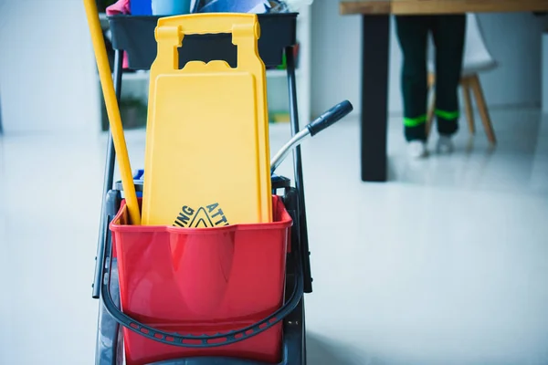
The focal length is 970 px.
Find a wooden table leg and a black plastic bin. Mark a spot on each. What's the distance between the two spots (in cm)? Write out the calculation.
Wooden table leg: pixel (374, 97), depth ≈ 376.3 cm
Black plastic bin: pixel (201, 44), depth ≈ 224.1 cm
Offset in the image plane ≈ 55.6 cm
Depth offset = 376.3 − 224.1 = 152.2 cm
Straight-line distance = √(offset in the image plane² + depth offset²) = √(55.6² + 152.2²) = 162.0 cm
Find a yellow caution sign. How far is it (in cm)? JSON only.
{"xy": [207, 130], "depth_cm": 208.0}
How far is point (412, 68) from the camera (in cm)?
419.5
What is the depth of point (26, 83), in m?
5.190
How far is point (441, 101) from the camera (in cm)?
447.1
